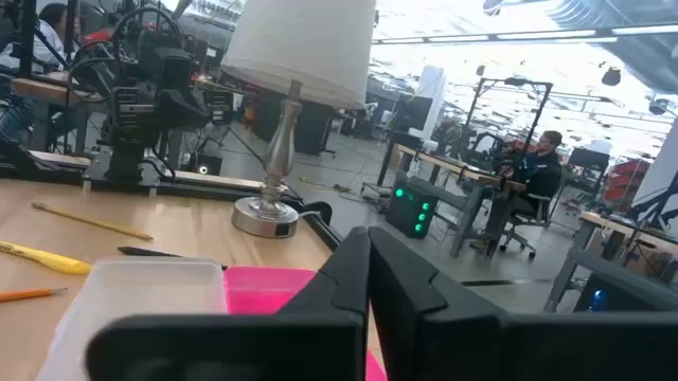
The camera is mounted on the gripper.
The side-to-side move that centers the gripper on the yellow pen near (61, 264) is 12.9 inches to the left.
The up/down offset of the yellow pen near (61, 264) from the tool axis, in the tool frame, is 6.3 inches down.
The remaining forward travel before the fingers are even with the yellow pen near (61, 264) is 9.3 inches.
